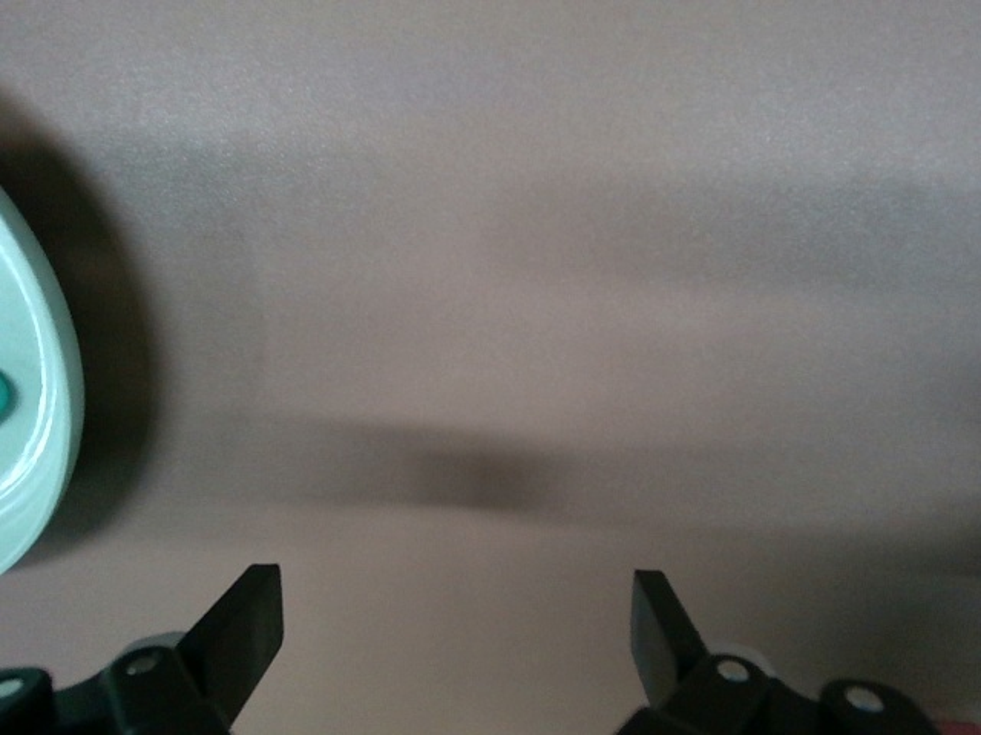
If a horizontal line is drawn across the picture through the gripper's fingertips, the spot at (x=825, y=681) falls below it.
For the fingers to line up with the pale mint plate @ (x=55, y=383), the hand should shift 12.3 cm left.
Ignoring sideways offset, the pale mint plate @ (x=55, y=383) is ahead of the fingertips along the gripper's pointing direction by 1.9 cm.
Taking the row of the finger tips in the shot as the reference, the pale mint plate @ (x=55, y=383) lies above it.
